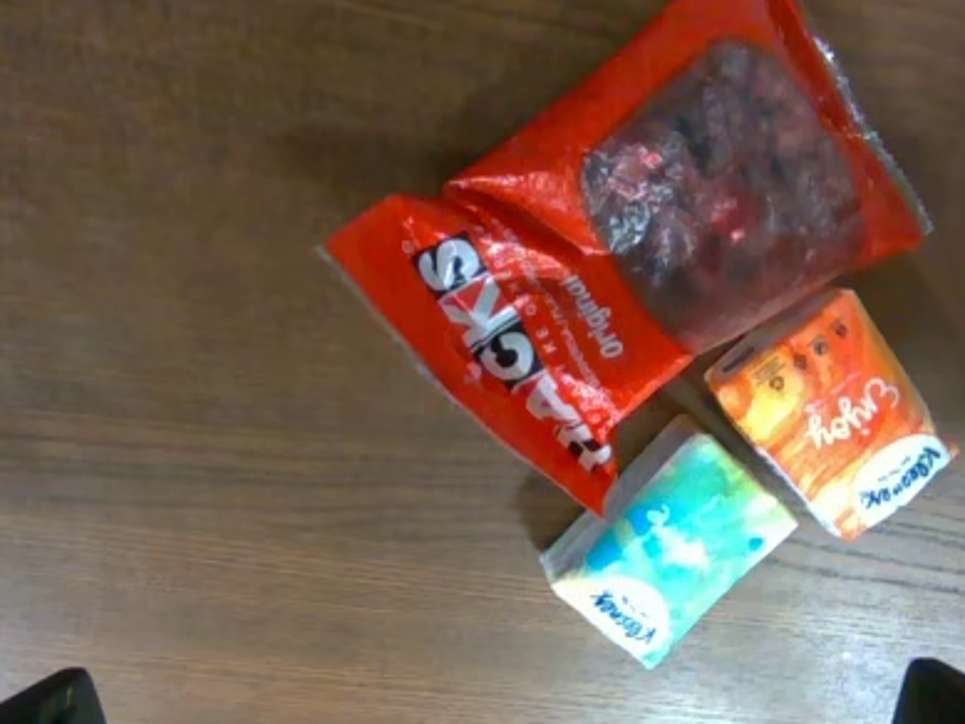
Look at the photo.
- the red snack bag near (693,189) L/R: right
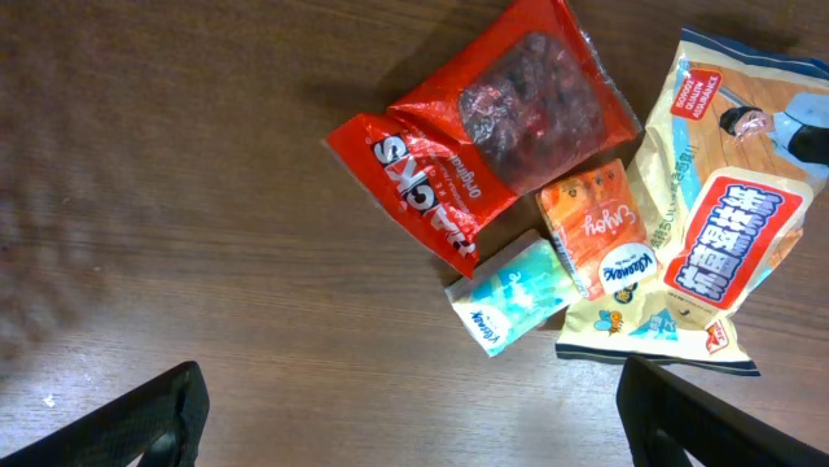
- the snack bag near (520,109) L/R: right
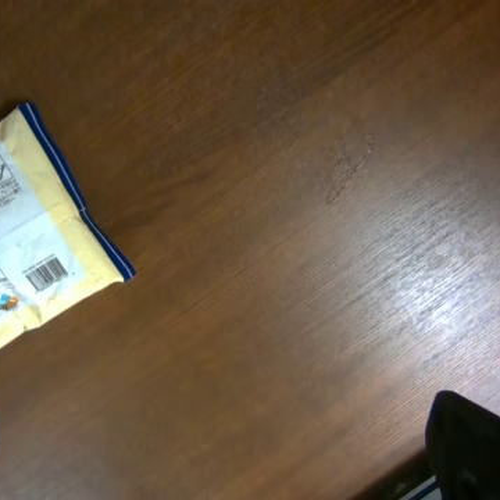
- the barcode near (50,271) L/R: left
